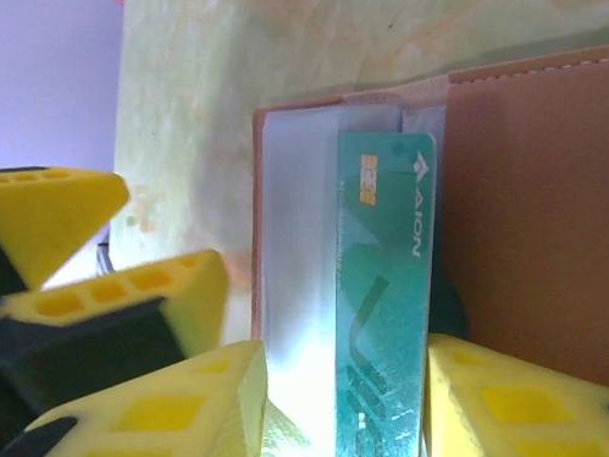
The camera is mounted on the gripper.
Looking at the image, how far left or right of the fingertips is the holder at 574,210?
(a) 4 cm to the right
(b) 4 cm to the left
a
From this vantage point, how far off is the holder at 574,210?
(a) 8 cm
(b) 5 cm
a
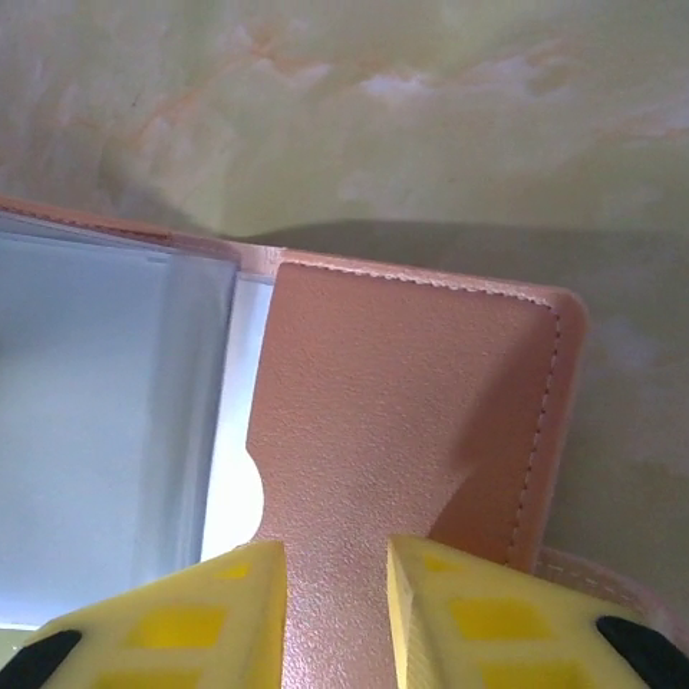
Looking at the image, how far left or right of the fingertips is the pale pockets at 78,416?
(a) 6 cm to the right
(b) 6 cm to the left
b
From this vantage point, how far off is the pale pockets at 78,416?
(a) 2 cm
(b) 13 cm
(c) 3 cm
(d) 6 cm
b
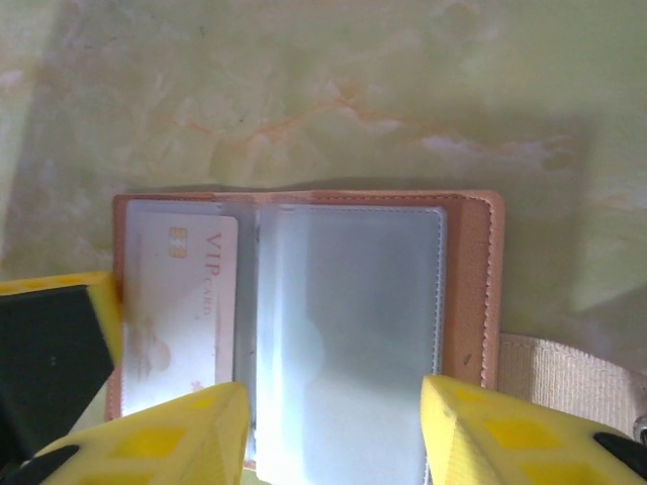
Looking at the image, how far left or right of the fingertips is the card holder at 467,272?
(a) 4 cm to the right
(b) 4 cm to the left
a
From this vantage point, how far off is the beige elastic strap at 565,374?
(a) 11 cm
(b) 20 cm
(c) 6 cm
a
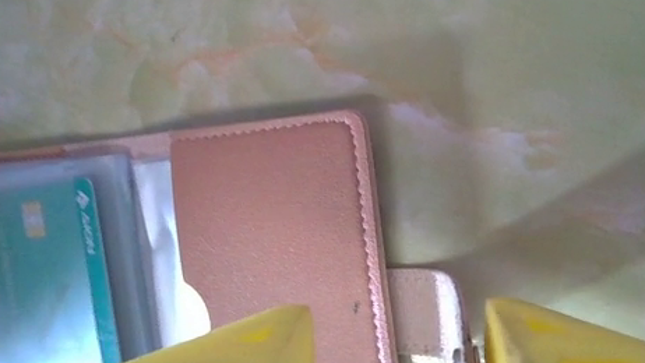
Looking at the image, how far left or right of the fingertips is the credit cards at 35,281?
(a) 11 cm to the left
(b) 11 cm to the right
a
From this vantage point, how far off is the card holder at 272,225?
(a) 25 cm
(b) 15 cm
b
